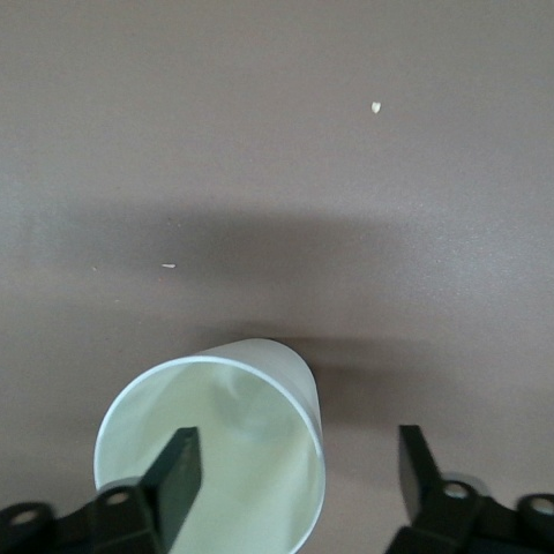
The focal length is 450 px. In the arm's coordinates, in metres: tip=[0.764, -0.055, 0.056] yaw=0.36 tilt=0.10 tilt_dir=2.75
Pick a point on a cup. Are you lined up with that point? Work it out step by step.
Cup: at (222, 451)
Where the gripper would land: (314, 394)
Offset right in the image ≈ -0.041 m
Offset up in the image ≈ -0.021 m
Image right, in the arm's axes = (cos(yaw), sin(yaw)) = (cos(0.36), sin(0.36)) = (0.936, 0.352)
Image up, in the arm's axes = (-sin(yaw), cos(yaw)) = (-0.352, 0.936)
Move = offset right * image right + offset up * image up = -0.041 * (0.936, 0.352) + (-0.021) * (-0.352, 0.936) = (-0.031, -0.034) m
New position = tip + move = (0.764, -0.055) + (-0.031, -0.034) = (0.733, -0.089) m
Length of the move = sqrt((-0.031)^2 + (-0.034)^2) = 0.046 m
Lined up (within 0.02 m)? 0.046 >= 0.02, so no
